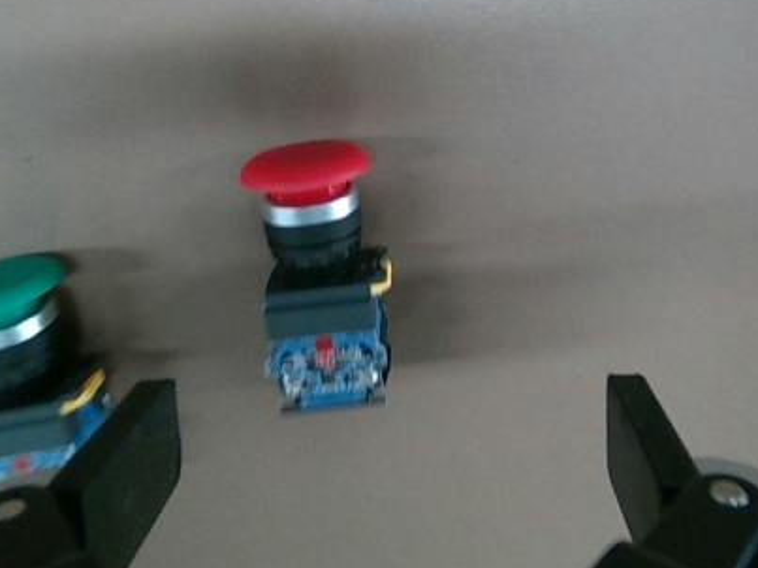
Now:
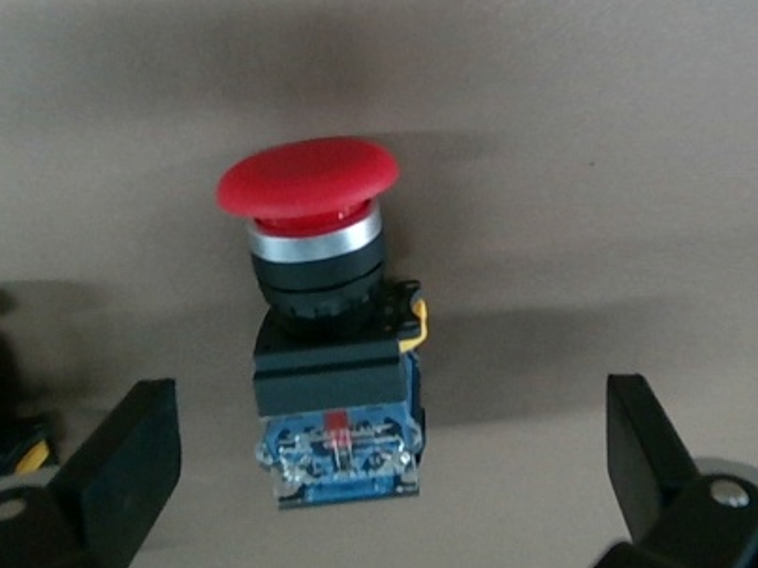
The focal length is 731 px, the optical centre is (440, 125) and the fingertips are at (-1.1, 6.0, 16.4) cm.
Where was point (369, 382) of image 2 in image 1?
[348, 315]
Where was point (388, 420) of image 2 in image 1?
[362, 343]
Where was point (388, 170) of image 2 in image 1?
[365, 162]
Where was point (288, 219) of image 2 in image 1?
[290, 194]
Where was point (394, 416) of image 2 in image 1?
[366, 341]
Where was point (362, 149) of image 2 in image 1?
[345, 148]
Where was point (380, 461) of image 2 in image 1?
[356, 375]
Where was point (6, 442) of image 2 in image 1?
[72, 370]
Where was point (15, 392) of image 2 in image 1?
[79, 333]
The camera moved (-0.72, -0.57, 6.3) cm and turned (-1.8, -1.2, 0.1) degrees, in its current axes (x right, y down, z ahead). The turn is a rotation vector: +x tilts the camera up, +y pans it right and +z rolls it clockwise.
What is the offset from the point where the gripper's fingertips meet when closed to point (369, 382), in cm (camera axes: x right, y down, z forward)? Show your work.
Same point in image 1: (348, 315)
Lens distortion: small
Corrected for the turn = (348, 315) rotated by (1.8, 1.2, -0.1) degrees = (364, 290)
Shift in y = 290 − 382 = -92 px
Pixels from centre = 290 − 125 = 165 px
Depth = (focal length × move down − pixels from centre × move ahead) / shift = (731 × (-0.57) − 165 × 6.3) / (-92) = (-416.67 − 1039.5) / (-92) = -1456.17 / (-92) = 15.8 cm
Right of the camera = (x − centre x) × depth / focal length = (369 − 440) × 15.8 / 731 = -1.5 cm
Down from the camera = (y − centre y) × depth / focal length = (382 − 125) × 15.8 / 731 = 5.6 cm
Offset = (right, down, depth) − fingertips = (-1.5, 5.6, 15.8) − (-1.1, 6.0, 16.4) = (-0.4, -0.4, -0.6) cm
Would the fingertips close on that exact spot? yes
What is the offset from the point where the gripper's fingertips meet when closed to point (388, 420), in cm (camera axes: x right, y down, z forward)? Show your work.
Same point in image 1: (362, 343)
Lens distortion: small
Corrected for the turn = (362, 343) rotated by (1.8, 1.2, -0.1) degrees = (378, 318)
Shift in y = 318 − 420 = -102 px
Pixels from centre = 318 − 125 = 193 px
Depth = (focal length × move down − pixels from centre × move ahead) / shift = (731 × (-0.57) − 193 × 6.3) / (-102) = (-416.67 − 1215.9) / (-102) = -1632.57 / (-102) = 16.0 cm
Right of the camera = (x − centre x) × depth / focal length = (388 − 440) × 16.0 / 731 = -1.1 cm
Down from the camera = (y − centre y) × depth / focal length = (420 − 125) × 16.0 / 731 = 6.5 cm
Offset = (right, down, depth) − fingertips = (-1.1, 6.5, 16.0) − (-1.1, 6.0, 16.4) = (0.0, 0.5, -0.4) cm
Would the fingertips close on that exact spot? yes
